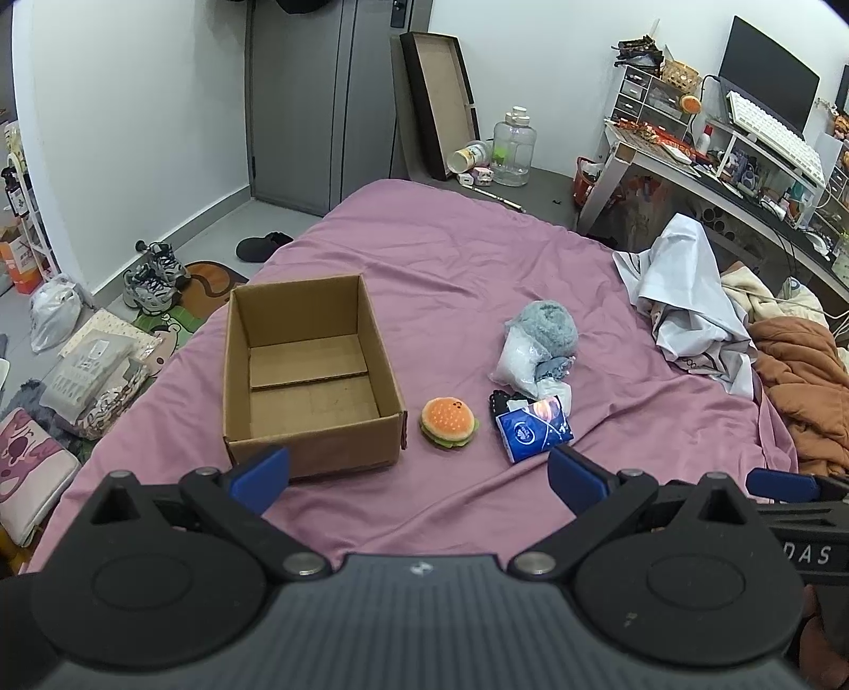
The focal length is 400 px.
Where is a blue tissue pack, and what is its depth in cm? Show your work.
Pixel: (529, 430)
Opposite edges: (526, 407), (543, 451)
Apparent span = sqrt((543 - 526)**2 + (451 - 407)**2) = 47 px
Real span ~ 4.9 cm
Depth = focal length * real span / apparent span = 400 * 4.9 / 47 = 41.7 cm
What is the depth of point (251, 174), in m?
1.564
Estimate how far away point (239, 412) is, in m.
0.345
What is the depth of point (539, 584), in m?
0.054
